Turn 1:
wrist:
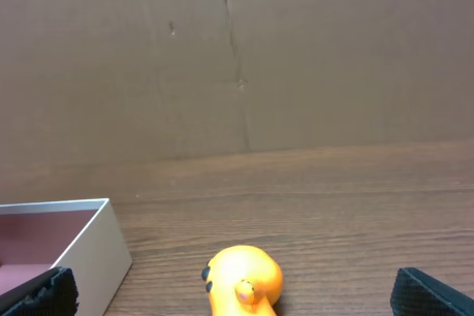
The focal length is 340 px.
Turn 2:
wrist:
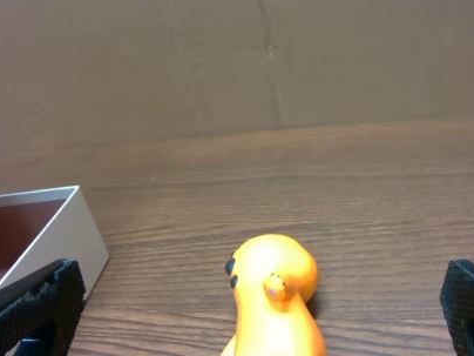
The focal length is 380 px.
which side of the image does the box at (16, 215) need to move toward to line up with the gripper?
Right
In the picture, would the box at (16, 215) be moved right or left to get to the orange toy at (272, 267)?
Right
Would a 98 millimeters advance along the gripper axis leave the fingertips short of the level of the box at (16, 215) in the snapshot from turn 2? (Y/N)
Y
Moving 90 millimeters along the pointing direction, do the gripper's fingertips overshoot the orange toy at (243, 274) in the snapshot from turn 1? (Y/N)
N
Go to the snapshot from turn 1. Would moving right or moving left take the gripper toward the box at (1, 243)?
Left
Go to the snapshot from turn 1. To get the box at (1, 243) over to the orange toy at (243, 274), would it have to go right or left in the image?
Right
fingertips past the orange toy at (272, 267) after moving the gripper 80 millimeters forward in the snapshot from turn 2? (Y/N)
N
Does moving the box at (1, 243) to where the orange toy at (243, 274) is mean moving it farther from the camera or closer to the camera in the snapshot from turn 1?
Closer
